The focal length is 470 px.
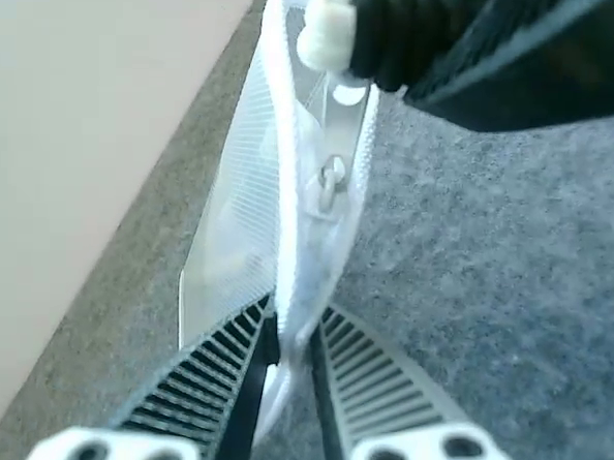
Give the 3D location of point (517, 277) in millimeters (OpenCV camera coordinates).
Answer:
(96, 22, 217)

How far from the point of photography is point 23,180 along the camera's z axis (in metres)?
0.48

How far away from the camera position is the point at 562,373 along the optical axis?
18.7 centimetres

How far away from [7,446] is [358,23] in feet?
1.90

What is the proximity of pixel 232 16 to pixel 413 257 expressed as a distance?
0.45 metres

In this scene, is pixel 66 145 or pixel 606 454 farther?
pixel 66 145

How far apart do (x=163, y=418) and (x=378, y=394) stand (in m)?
0.04

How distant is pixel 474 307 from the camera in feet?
0.73

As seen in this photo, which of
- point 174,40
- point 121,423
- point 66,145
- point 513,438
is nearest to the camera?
point 121,423

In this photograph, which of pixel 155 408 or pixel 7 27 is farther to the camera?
pixel 7 27

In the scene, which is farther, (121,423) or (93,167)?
(93,167)

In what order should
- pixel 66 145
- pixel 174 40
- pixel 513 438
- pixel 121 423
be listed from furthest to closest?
pixel 174 40 → pixel 66 145 → pixel 513 438 → pixel 121 423

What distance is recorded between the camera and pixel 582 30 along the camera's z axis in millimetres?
78

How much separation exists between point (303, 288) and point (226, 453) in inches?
1.70

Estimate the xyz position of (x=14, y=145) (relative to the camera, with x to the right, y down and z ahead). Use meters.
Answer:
(-0.292, -0.085, 0.465)

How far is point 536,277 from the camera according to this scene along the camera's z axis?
211mm

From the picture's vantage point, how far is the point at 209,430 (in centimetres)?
8.1

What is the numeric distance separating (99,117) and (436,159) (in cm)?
39.2

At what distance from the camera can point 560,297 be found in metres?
0.20

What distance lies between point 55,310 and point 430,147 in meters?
0.47

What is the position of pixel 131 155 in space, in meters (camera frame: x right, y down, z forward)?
(-0.206, -0.088, 0.549)

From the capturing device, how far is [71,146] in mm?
502

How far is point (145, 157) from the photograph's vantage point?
0.56 m
